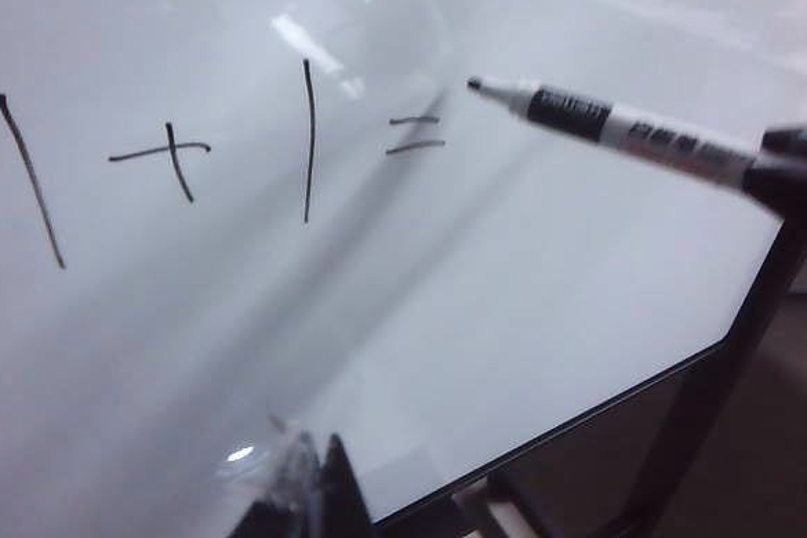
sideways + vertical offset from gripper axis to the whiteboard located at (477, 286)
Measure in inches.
Right: 2.5 in and down: 5.0 in.
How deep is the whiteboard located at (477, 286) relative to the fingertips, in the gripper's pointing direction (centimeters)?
22.0 cm.
